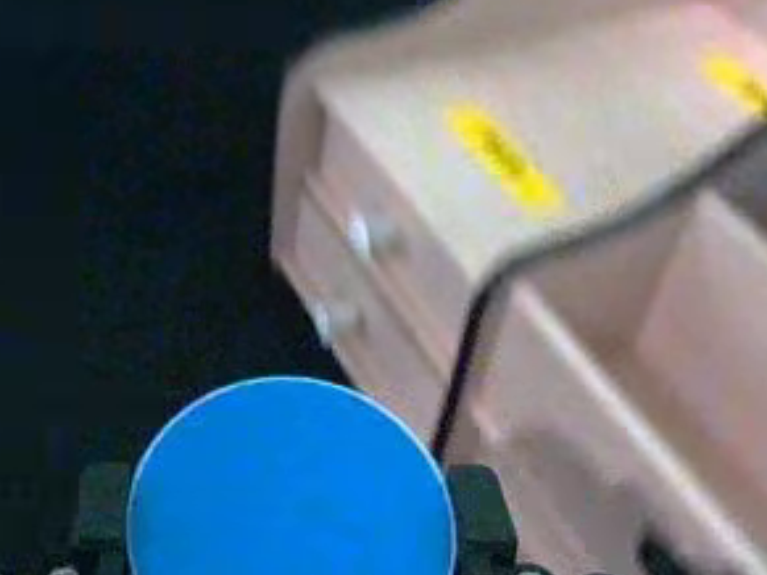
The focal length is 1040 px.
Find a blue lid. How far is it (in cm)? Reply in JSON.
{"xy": [291, 542], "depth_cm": 14.8}
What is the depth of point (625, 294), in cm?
29.2
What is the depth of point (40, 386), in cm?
35.0
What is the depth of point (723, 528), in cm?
21.5
